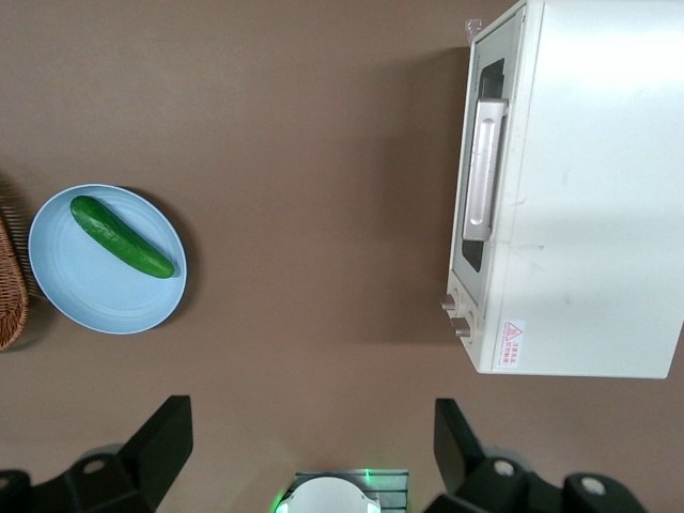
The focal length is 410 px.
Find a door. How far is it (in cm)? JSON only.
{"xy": [486, 172], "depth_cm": 39.1}
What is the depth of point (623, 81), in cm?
35.0
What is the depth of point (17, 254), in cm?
59.2
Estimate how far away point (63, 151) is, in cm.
56.6
